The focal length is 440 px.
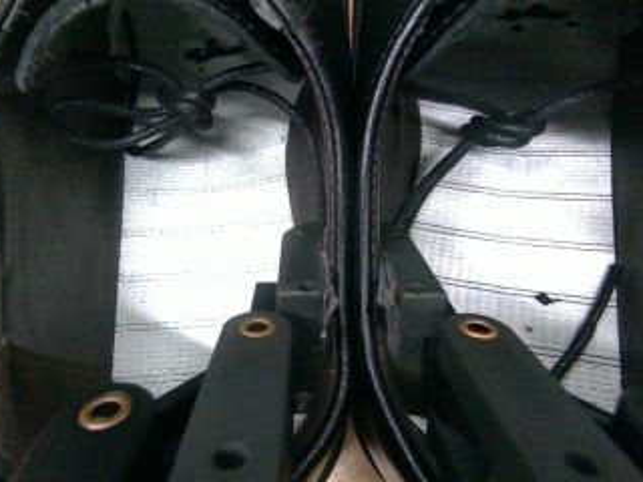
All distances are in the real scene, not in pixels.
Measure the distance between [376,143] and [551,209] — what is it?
10.5 cm

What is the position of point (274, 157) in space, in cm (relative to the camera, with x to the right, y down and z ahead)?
(-2.0, -3.4, 17.8)

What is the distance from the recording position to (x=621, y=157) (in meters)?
0.164

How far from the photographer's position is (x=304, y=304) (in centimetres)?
8.2

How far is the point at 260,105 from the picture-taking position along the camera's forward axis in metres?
0.185

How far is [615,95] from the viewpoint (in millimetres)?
170

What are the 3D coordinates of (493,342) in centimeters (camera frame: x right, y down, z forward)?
(2.8, 1.6, 7.2)

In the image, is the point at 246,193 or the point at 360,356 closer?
the point at 360,356

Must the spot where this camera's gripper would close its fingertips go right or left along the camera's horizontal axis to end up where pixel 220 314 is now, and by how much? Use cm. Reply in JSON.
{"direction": "left", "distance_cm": 4.0}

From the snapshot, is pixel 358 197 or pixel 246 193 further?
pixel 246 193

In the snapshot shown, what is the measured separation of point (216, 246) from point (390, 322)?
0.101 metres

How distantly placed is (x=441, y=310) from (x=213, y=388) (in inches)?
1.69

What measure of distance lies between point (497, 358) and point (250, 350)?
3.8cm

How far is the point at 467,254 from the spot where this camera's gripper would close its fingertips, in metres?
0.071

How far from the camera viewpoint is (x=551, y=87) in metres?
0.175

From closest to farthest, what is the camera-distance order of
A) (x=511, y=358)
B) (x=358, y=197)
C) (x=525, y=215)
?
1. (x=511, y=358)
2. (x=358, y=197)
3. (x=525, y=215)

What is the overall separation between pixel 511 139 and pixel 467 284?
0.193ft

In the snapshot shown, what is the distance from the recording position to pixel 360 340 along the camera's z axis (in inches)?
3.38

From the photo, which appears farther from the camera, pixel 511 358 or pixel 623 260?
pixel 623 260

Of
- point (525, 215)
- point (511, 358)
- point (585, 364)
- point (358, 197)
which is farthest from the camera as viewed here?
point (525, 215)

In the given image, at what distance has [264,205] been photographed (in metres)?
0.172

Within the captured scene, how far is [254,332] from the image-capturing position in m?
0.076

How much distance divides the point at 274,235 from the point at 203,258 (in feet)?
0.094

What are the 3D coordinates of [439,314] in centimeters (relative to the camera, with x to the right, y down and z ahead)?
(2.1, 1.3, 8.1)

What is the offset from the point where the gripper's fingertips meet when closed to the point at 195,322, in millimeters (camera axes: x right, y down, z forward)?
(-49, 22, 47)

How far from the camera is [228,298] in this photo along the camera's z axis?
162 millimetres

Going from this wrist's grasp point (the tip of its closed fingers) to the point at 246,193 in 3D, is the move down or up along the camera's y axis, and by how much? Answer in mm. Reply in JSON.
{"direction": "up", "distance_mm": 28}
